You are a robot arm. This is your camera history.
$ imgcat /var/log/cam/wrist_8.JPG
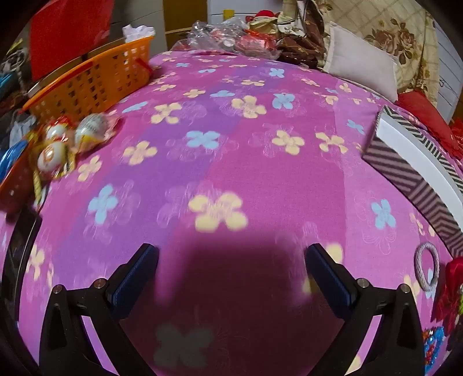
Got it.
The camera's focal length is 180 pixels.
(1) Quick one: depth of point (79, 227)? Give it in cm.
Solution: 12.2
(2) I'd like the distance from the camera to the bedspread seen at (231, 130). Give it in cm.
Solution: 19.0
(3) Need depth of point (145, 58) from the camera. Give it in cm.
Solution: 27.0
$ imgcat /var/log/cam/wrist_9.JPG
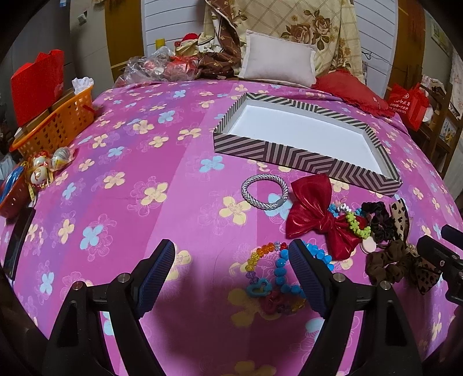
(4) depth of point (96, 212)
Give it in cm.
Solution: 19.5
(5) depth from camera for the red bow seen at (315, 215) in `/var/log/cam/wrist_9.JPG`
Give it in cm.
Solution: 18.0
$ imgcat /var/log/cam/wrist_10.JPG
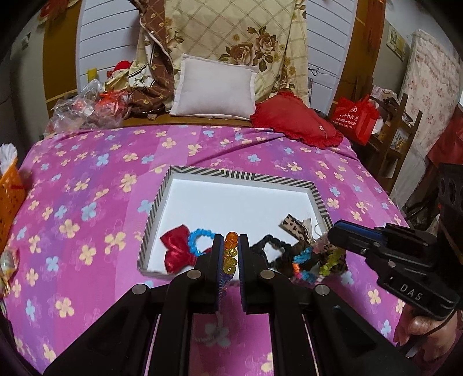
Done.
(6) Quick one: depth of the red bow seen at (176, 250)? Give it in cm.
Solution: 23.9
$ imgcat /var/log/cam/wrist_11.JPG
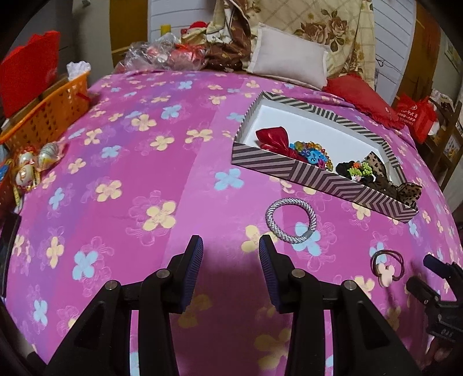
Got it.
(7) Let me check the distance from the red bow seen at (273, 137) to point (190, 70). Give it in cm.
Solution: 64.6
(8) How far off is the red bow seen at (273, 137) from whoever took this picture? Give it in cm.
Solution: 24.2
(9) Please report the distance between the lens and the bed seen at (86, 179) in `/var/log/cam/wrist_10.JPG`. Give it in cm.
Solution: 33.3
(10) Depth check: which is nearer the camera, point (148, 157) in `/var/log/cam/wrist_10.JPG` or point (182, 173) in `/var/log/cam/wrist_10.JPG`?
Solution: point (182, 173) in `/var/log/cam/wrist_10.JPG`
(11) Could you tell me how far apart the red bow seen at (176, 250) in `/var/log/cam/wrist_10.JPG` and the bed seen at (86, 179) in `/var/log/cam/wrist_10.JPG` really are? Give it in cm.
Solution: 31.8
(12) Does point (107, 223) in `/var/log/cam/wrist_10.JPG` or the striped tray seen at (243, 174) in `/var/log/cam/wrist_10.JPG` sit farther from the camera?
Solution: striped tray seen at (243, 174) in `/var/log/cam/wrist_10.JPG`
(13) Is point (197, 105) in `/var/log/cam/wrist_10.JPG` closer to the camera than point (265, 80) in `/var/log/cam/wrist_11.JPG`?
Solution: no
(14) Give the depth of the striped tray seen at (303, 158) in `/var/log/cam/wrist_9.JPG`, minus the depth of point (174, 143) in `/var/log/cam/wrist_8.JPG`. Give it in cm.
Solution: 5.2
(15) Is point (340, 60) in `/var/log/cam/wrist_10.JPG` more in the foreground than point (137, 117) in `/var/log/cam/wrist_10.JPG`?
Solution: no
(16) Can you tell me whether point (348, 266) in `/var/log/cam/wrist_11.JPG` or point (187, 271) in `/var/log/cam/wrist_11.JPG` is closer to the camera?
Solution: point (187, 271) in `/var/log/cam/wrist_11.JPG`
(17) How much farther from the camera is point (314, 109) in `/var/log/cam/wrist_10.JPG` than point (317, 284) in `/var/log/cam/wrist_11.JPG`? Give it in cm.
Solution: 100.0
